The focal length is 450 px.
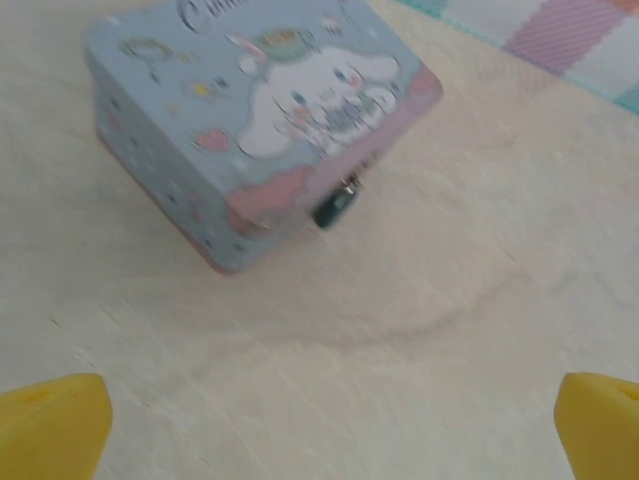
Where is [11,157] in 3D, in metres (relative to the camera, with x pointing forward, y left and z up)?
(0.242, 0.167, 0.045)

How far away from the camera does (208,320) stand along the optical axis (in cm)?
24.6

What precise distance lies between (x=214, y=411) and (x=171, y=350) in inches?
1.49

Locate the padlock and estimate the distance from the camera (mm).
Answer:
[338, 207], 278 mm

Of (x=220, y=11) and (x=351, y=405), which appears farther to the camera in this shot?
(x=351, y=405)

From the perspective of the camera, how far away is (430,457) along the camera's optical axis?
0.262 meters

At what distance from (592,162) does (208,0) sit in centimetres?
40.8

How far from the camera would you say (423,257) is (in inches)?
12.54

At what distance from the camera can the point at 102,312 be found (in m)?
0.229

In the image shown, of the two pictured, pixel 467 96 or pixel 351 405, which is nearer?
pixel 351 405

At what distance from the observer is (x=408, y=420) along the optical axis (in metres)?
0.266

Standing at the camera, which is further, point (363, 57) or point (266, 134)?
point (363, 57)

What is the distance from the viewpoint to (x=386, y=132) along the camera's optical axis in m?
0.249

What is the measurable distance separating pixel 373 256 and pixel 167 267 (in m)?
0.132

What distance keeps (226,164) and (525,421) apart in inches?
10.04

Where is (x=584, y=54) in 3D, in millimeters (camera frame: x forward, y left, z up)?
(492, -302, 212)

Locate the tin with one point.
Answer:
(256,102)

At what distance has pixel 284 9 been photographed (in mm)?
256

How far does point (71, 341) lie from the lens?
21.8 cm
